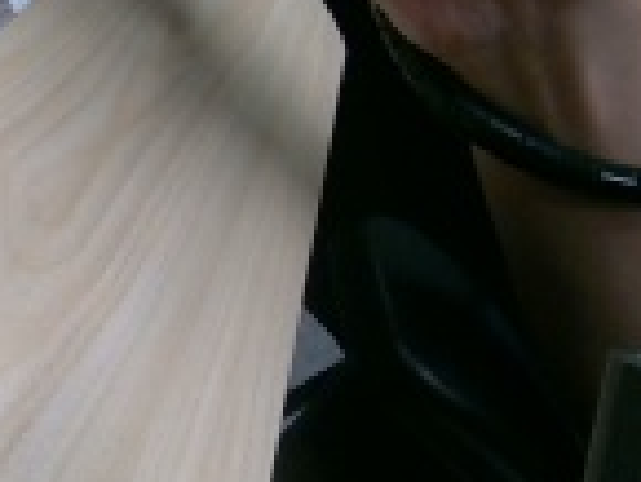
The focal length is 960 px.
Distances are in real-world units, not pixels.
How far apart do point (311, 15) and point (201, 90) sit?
16.1cm

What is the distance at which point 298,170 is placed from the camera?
0.992ft

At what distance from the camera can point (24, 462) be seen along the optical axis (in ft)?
0.437

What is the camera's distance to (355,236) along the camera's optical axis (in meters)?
0.381

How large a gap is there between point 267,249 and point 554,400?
19.3 centimetres

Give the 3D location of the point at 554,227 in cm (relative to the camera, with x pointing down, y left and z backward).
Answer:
(-0.3, -7.4, -34.6)

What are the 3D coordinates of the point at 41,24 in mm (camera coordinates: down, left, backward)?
(-48, 61, -209)

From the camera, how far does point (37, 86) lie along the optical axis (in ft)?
0.634

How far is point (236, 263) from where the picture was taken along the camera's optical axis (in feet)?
0.761

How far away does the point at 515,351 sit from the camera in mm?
408

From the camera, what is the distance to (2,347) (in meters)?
0.142

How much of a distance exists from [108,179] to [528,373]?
0.248m

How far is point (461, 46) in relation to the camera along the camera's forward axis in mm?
298

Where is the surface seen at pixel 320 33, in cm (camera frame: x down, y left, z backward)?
(-8.5, 0.3, -41.5)

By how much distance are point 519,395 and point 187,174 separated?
0.655 ft

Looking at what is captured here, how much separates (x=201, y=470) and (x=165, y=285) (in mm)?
42

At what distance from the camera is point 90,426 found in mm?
151
